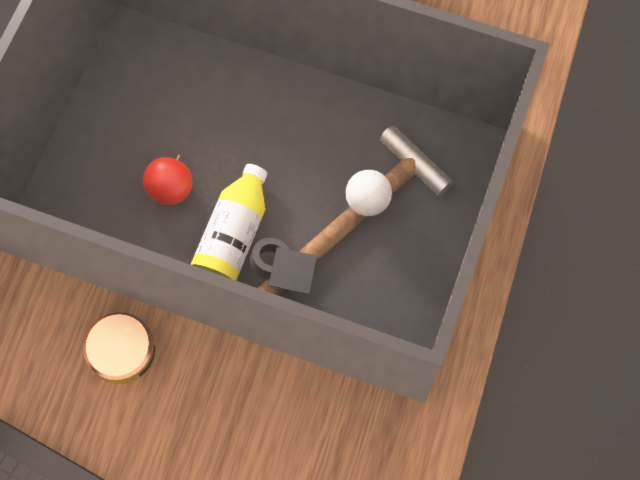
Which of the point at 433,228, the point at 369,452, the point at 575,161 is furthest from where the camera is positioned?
the point at 575,161

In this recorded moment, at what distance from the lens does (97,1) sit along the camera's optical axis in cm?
140.8

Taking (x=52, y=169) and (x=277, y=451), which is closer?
(x=277, y=451)

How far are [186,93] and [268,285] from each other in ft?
1.01

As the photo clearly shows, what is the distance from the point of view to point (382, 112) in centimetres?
141.2

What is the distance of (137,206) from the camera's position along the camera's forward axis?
1374 millimetres

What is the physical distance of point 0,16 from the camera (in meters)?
2.23

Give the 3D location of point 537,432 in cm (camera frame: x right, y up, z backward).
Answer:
(40.1, -35.5, -192.7)

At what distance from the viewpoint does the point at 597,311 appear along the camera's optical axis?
199.9cm

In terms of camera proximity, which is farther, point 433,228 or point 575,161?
point 575,161

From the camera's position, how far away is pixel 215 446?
1.27 metres

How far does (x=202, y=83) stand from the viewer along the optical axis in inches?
56.35

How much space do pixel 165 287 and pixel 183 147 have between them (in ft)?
0.87

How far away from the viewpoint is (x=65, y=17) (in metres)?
1.33

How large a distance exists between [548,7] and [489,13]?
0.274 feet

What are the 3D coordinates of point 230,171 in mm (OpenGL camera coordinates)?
(-119, 91, -1388)

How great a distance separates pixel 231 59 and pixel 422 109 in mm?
273
